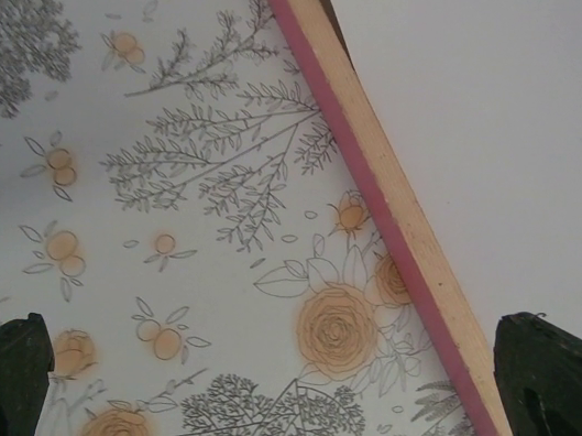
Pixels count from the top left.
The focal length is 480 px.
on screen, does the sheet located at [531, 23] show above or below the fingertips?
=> above
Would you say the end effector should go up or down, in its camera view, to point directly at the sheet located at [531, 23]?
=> up
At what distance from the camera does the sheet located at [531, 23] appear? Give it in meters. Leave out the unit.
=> 0.280
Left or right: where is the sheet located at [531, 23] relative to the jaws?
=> right
